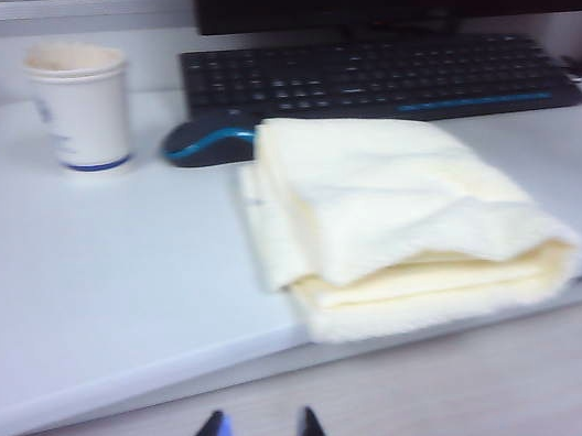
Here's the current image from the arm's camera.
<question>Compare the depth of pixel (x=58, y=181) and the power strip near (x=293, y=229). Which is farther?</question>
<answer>Not visible.</answer>
